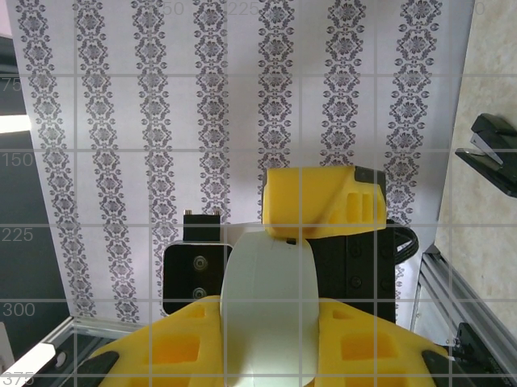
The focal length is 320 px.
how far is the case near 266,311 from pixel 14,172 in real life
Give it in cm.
It's about 173.2 cm.

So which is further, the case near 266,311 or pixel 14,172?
Pixel 14,172 sits farther back.

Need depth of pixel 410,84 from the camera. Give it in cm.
Roughly 61.6 cm.

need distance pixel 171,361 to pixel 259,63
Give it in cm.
66.5 cm

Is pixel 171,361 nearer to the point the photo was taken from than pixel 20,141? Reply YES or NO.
YES

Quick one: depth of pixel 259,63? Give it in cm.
65.0 cm.

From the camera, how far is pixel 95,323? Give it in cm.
Approximately 90.4 cm.

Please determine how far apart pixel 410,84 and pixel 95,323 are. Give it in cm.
I'd say 100.7 cm.

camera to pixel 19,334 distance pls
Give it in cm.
Close to 166.8 cm.

